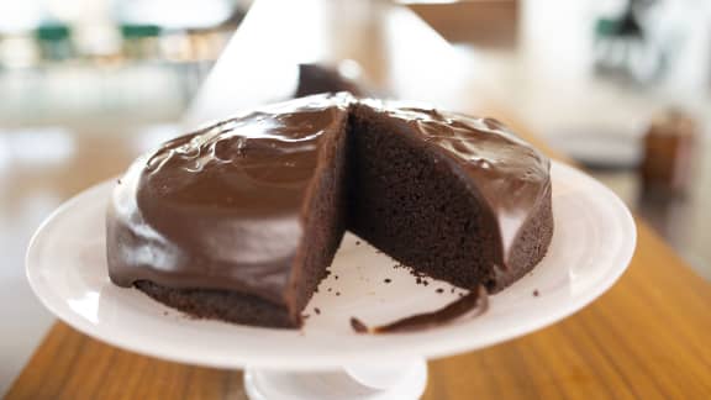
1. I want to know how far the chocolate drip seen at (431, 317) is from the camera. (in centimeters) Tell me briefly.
In camera coordinates, the chocolate drip seen at (431, 317) has a depth of 47.3cm.
